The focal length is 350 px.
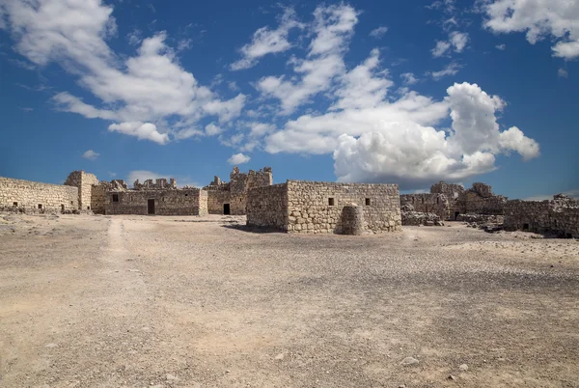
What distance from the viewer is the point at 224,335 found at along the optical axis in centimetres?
439

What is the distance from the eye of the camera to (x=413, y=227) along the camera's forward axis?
1014 inches

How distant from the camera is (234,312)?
535cm

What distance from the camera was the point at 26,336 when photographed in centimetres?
413

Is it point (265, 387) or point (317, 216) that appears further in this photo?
point (317, 216)

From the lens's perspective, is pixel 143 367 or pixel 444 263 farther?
pixel 444 263

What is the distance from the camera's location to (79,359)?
11.8 feet

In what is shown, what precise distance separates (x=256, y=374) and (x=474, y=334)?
2.75m

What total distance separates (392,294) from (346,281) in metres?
1.35

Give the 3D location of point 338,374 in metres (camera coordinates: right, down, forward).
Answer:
(0.47, 1.76, 3.41)

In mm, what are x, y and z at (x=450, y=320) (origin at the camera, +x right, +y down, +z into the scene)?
(2210, 1745, 4828)

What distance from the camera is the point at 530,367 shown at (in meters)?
3.45

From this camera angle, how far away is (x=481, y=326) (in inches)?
181

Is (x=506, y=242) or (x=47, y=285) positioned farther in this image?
(x=506, y=242)

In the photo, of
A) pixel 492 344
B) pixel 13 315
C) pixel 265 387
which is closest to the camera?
pixel 265 387

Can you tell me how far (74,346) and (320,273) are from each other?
5.48 metres

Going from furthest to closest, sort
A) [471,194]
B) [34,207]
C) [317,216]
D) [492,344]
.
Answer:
[471,194] → [34,207] → [317,216] → [492,344]

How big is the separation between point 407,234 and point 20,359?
59.9ft

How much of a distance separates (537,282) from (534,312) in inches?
97.5

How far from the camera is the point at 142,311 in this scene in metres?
5.14

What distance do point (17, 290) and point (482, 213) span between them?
1521 inches

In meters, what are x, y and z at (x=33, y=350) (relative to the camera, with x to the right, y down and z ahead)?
(-2.75, 1.68, 3.77)

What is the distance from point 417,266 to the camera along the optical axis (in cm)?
912
